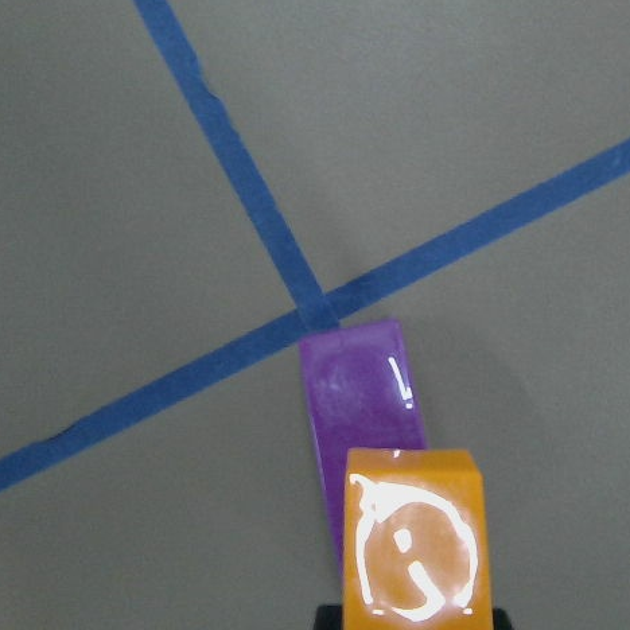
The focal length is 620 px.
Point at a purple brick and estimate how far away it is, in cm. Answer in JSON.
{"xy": [357, 392], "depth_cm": 17.7}
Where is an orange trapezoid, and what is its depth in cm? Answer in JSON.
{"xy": [413, 541], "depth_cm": 13.3}
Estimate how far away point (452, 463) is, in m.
0.14
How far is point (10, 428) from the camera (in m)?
0.21
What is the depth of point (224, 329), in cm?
20.5
